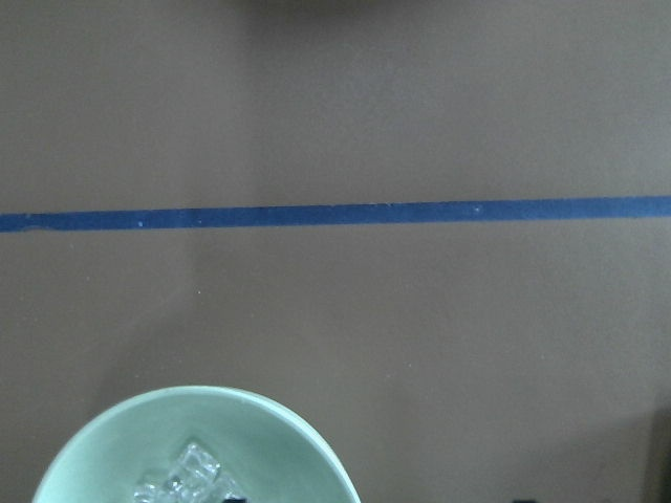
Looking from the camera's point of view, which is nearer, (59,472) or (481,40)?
(59,472)

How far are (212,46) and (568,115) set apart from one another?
184 millimetres

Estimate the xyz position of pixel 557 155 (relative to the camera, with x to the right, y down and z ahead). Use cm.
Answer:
(10.8, -4.6, 23.8)

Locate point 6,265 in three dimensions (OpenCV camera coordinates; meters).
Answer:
(-0.171, 0.008, 0.250)

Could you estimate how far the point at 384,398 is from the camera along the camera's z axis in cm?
23.5

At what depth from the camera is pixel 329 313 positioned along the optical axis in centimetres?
23.9

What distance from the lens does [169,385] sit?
0.241 m

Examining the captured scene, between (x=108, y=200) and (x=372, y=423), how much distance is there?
0.572 ft

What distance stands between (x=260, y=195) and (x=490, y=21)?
14.5 centimetres

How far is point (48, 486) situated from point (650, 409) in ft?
0.898

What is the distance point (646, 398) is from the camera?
228 mm

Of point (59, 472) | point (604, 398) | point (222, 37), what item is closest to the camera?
point (59, 472)

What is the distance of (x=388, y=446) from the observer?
234 millimetres

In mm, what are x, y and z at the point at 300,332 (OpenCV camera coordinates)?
(-18, 41, 239)

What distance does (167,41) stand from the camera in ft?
0.830

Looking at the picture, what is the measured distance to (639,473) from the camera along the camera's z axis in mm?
226

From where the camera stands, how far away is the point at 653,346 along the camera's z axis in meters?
0.230

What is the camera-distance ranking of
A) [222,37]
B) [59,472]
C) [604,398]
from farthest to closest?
1. [222,37]
2. [604,398]
3. [59,472]

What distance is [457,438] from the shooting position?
0.232 m

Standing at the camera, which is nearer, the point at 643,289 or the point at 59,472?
the point at 59,472

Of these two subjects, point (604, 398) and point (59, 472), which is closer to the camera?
point (59, 472)

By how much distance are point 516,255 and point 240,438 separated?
15.8 cm

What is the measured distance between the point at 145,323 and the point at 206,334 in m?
0.032
